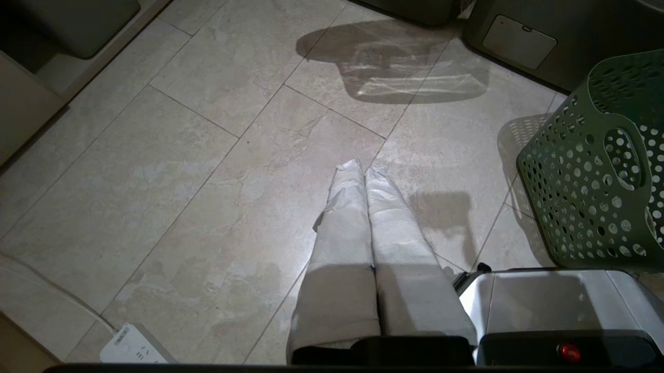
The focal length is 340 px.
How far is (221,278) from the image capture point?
77.5 centimetres

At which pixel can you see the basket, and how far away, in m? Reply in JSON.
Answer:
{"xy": [596, 170], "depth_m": 0.582}

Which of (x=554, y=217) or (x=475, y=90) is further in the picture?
(x=475, y=90)

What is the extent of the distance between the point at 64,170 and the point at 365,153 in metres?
0.787

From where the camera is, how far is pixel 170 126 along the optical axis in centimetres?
91.0

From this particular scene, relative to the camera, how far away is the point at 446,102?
3.049ft

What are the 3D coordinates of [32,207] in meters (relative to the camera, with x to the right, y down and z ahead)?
(-0.748, 0.055, 0.844)

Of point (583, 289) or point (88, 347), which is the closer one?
point (583, 289)

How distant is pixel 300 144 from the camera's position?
0.891 metres

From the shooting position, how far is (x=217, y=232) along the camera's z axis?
812 mm

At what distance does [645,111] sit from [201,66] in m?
1.116

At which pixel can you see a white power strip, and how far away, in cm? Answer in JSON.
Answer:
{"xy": [133, 349], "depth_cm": 70.6}

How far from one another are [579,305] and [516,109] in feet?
1.912

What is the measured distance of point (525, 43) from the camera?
86.7cm

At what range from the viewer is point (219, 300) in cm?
75.9

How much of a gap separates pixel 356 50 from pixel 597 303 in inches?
32.65

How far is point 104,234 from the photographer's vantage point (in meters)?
0.815

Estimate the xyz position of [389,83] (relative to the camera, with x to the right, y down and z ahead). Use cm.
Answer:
(17.0, -29.1, 95.2)
